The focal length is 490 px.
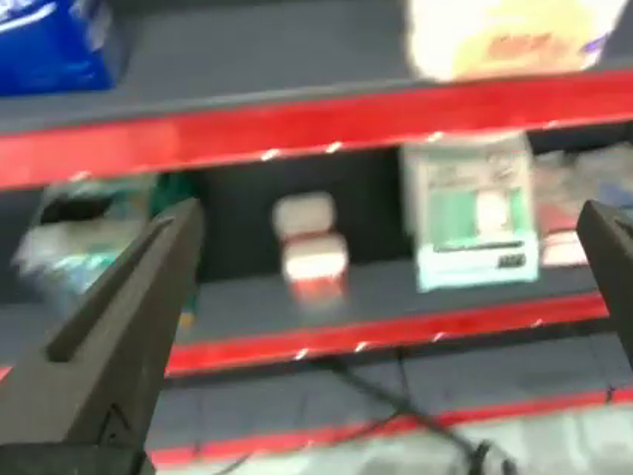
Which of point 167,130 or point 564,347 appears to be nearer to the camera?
point 167,130

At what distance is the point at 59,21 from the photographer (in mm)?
351

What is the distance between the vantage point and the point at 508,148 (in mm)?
679

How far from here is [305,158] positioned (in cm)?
79.1

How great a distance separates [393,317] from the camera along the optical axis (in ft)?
2.214

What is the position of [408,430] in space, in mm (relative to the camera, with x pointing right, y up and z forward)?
(183, -381, 961)

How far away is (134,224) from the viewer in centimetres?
57.5

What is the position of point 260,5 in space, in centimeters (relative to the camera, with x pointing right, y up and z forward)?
(-4.9, 20.8, 44.6)

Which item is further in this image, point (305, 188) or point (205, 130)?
point (305, 188)

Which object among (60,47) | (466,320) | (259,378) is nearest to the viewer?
(60,47)

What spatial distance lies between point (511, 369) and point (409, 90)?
80.6cm

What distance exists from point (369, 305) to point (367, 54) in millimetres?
385

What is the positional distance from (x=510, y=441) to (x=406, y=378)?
290 mm

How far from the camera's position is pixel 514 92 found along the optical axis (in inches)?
14.42

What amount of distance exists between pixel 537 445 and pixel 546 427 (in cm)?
4.5

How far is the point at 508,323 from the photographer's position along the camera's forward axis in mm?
693

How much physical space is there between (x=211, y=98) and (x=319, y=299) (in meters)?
0.389

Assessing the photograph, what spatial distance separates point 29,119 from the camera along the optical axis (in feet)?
1.236

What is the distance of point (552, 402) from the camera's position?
959mm

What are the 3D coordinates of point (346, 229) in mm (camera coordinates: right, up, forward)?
(50, 13, 775)

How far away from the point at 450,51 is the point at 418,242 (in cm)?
36.8

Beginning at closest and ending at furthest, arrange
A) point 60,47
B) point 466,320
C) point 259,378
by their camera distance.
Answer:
point 60,47
point 466,320
point 259,378
